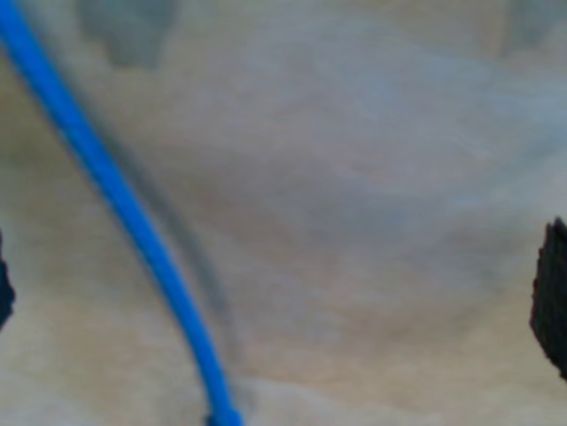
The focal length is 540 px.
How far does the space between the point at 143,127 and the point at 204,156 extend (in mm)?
17

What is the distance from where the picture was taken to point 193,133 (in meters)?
0.142

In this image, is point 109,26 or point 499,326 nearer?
point 109,26

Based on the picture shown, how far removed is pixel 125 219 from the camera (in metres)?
0.150

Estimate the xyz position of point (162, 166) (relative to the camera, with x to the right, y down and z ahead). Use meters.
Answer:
(-0.034, -0.012, 0.146)

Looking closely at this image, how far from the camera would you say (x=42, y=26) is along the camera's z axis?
5.03 inches

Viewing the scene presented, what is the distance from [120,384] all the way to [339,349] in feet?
0.243

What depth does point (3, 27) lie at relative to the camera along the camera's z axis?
12.5cm

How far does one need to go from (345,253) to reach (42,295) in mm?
91

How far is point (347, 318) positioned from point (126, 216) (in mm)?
76

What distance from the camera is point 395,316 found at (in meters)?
0.175

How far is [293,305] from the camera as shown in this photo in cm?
17.1

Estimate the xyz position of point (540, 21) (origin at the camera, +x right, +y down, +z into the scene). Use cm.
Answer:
(6.2, -4.7, 13.5)

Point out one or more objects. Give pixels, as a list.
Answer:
- cable (116, 196)

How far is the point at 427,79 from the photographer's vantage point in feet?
0.459

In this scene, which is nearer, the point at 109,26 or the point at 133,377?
the point at 109,26

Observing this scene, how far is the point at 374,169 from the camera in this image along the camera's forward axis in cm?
15.0
